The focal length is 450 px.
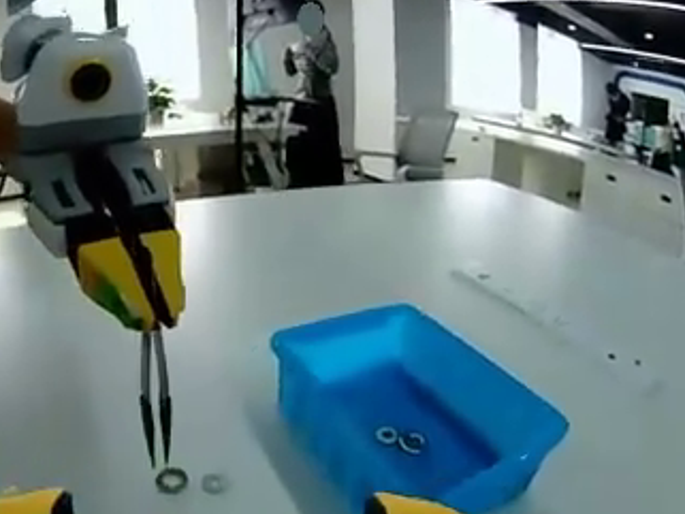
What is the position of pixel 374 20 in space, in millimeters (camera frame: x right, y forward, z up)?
(448, 4104, 2349)

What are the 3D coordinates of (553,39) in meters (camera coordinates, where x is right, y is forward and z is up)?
(3.117, 5.287, 2.973)

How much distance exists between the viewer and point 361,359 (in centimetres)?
33.7

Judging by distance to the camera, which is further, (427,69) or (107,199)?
(427,69)

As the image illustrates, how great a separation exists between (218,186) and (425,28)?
2808 mm

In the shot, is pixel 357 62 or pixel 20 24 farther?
pixel 357 62

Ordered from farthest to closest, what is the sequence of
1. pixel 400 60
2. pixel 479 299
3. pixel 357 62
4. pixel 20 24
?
pixel 357 62
pixel 400 60
pixel 479 299
pixel 20 24

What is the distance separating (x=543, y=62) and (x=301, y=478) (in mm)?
6466

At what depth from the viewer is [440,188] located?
104.7 centimetres

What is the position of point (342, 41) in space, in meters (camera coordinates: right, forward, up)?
(0.118, 4.566, 2.339)

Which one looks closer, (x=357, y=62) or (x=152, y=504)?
(x=152, y=504)

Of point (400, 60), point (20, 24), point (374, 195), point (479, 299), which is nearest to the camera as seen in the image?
point (20, 24)

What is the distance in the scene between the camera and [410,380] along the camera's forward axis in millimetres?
339

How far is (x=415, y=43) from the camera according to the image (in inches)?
161.82

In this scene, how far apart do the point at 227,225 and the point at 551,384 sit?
51.3cm

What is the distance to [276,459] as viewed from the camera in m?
0.25

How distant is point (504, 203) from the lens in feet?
3.15

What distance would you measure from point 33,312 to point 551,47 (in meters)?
6.64

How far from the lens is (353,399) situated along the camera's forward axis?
0.31 m

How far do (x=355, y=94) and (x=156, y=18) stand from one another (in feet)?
7.07

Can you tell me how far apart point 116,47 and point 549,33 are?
662.6cm

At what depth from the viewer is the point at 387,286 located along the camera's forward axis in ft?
1.67

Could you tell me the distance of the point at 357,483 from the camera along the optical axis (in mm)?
219
